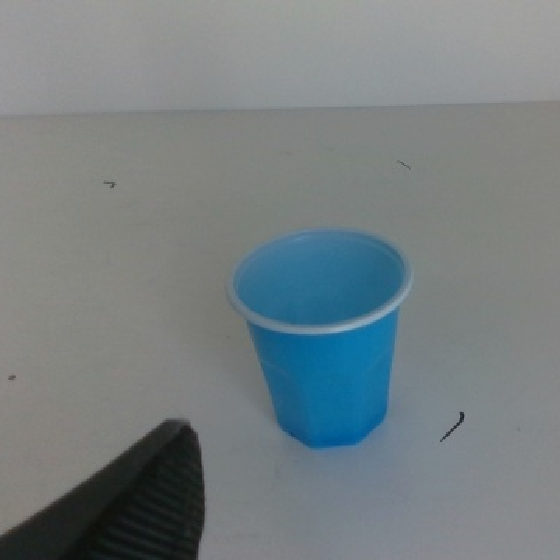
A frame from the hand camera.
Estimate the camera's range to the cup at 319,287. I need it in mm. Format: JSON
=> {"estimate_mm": 318}
